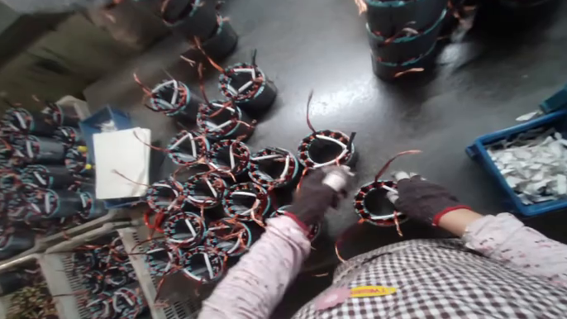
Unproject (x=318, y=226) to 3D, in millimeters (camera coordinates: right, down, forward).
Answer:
(71, 179, 498)

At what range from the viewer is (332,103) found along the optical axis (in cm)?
64.4

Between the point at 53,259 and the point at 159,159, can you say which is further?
the point at 53,259

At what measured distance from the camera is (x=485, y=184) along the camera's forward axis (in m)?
0.480

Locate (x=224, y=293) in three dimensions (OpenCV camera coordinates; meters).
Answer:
(-0.081, 0.240, 0.318)

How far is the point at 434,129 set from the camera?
1.776 feet

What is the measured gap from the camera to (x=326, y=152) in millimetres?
605

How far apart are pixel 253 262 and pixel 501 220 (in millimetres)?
343

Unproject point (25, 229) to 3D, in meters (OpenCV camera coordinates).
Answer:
(-0.932, 0.338, 0.930)

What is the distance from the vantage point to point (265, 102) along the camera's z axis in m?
0.678

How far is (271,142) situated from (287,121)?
0.076m

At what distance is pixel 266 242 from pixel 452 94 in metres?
0.529

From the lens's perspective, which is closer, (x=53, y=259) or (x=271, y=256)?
(x=271, y=256)

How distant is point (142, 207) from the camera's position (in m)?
0.785

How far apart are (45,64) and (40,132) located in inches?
26.21

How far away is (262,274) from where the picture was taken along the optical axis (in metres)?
0.329

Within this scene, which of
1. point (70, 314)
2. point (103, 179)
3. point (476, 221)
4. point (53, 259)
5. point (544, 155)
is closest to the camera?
point (476, 221)

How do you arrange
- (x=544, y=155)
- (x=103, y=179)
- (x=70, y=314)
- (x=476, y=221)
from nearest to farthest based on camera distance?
(x=476, y=221), (x=544, y=155), (x=103, y=179), (x=70, y=314)

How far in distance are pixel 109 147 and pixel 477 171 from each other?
2.995ft

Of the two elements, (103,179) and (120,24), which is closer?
(103,179)

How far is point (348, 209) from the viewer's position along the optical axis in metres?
0.557

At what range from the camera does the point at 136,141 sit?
74.8 centimetres

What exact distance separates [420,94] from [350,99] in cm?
14.5
